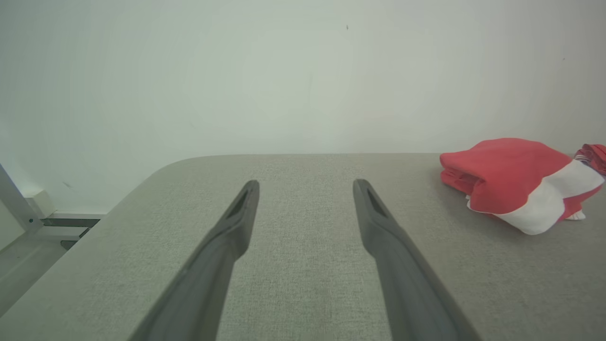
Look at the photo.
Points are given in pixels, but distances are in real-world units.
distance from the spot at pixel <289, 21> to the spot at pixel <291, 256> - 516 millimeters
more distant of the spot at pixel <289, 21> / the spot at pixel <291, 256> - the spot at pixel <289, 21>
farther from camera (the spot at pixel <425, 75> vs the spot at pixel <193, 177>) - the spot at pixel <425, 75>
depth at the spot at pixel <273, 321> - 194 millimeters
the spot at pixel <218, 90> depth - 578 millimeters
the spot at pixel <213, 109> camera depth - 599 millimeters
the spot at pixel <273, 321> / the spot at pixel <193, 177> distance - 307 millimeters
